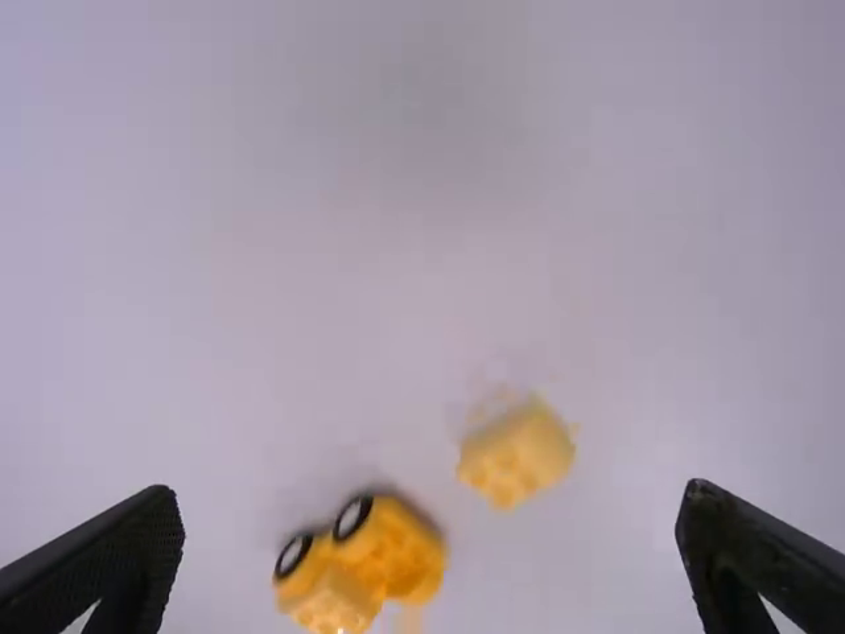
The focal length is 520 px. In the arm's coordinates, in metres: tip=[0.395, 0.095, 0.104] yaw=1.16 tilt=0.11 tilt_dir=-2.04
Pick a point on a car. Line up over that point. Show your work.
Car: pixel (384, 544)
Going straight down, the gripper lands at: (461, 265)
Gap right in the image ≈ -0.037 m
Gap up in the image ≈ -0.144 m
Image right, in the arm's axes = (cos(yaw), sin(yaw)) = (cos(1.16), sin(1.16)) = (0.399, 0.917)
Image up, in the arm's axes = (-sin(yaw), cos(yaw)) = (-0.917, 0.399)
Move = gap right · image right + gap up · image up = -0.037 · (0.399, 0.917) + (-0.144) · (-0.917, 0.399) = (0.117, -0.091) m
New position = tip + move = (0.395, 0.095) + (0.117, -0.091) = (0.512, 0.004) m
Length of the move = √(0.117² + (-0.091)²) = 0.148 m
Lined up to begin with (within 0.02 m)? 0.148 ≥ 0.02, so no
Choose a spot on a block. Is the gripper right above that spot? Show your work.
Block: pixel (518, 453)
Going straight down, the gripper lands at: (461, 265)
Gap right in the image ≈ 0.028 m
Gap up in the image ≈ -0.084 m
Image right, in the arm's axes = (cos(yaw), sin(yaw)) = (cos(1.16), sin(1.16)) = (0.399, 0.917)
Image up, in the arm's axes = (-sin(yaw), cos(yaw)) = (-0.917, 0.399)
Move = gap right · image right + gap up · image up = 0.028 · (0.399, 0.917) + (-0.084) · (-0.917, 0.399) = (0.088, -0.008) m
New position = tip + move = (0.395, 0.095) + (0.088, -0.008) = (0.483, 0.087) m
Length of the move = √(0.088² + (-0.008)²) = 0.088 m
Lined up (within 0.02 m)? 0.088 ≥ 0.02, so no
